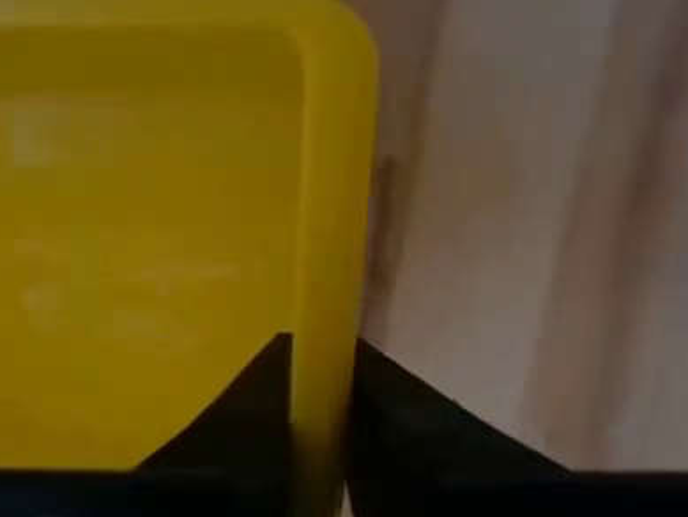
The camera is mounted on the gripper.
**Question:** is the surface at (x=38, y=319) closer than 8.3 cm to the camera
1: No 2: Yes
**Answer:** 1: No

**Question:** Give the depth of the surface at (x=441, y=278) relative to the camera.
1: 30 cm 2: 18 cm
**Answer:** 2: 18 cm

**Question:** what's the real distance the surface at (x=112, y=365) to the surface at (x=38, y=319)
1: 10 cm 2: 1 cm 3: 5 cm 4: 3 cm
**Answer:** 4: 3 cm

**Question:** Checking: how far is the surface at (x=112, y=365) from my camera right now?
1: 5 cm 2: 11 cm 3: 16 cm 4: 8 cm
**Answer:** 3: 16 cm

